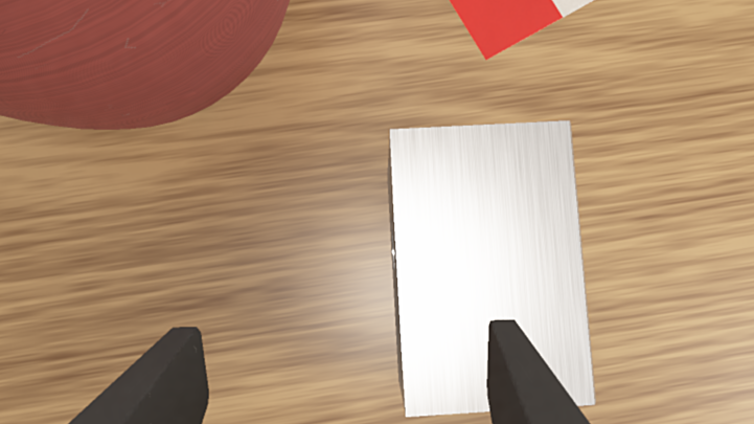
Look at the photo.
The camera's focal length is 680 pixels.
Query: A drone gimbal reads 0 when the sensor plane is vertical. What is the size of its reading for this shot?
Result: 83°
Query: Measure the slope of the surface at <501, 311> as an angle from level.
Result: 0°
